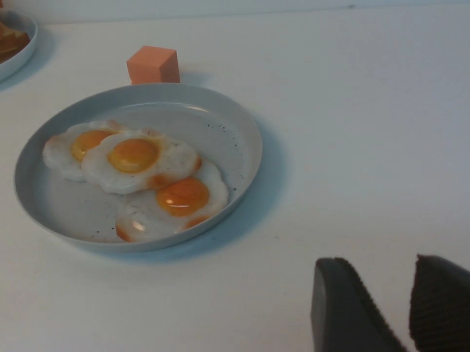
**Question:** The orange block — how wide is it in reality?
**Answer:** Somewhere near 1.9 inches.

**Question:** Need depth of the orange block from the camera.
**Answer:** It's about 15.6 inches away.

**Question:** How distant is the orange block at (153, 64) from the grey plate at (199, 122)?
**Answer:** 2.7 inches

